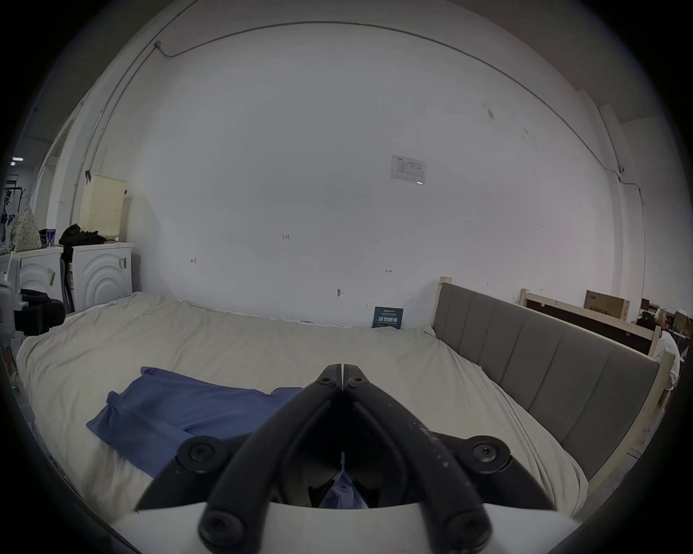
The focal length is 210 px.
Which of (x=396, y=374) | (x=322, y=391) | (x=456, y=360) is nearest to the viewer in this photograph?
(x=322, y=391)

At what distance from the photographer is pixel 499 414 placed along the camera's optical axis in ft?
1.25

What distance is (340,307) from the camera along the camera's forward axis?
1.19m

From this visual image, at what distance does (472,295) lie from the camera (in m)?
0.80

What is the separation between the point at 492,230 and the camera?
118.1cm

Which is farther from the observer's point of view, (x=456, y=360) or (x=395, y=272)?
(x=395, y=272)

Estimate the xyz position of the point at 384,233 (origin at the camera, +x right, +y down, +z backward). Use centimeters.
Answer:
(21.8, -25.3, -115.3)

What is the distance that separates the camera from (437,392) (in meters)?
0.53

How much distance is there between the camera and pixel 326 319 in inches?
46.83

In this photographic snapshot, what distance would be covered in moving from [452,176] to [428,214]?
0.34m

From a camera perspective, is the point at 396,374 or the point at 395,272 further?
the point at 395,272

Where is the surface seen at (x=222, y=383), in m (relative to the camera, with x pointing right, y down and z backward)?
(-0.356, 0.303, -0.466)

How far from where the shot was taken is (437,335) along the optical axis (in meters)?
1.02

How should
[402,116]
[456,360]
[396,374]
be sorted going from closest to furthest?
[396,374]
[456,360]
[402,116]

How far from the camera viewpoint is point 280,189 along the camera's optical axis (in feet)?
3.56

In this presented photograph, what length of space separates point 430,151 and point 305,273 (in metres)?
1.11

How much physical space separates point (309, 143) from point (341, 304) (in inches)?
39.12

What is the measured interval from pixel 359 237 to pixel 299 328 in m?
0.60

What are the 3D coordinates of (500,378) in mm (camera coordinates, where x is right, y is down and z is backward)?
(512, 337, -500)

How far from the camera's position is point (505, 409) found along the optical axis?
389 mm

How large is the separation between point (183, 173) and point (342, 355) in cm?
155.5

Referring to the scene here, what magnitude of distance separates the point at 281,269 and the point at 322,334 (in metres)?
0.44

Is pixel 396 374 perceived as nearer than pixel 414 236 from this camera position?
Yes
